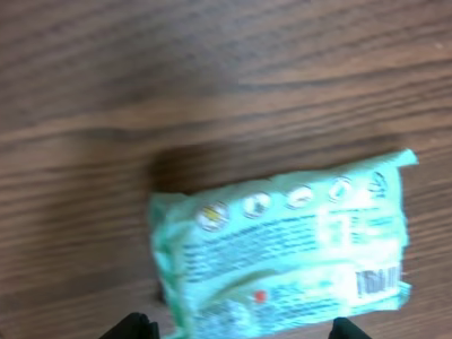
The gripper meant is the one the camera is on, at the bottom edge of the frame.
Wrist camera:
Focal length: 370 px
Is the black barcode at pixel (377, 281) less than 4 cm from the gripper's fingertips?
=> no
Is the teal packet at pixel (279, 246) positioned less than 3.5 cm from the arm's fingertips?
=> no
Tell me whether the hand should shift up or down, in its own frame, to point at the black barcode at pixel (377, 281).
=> down
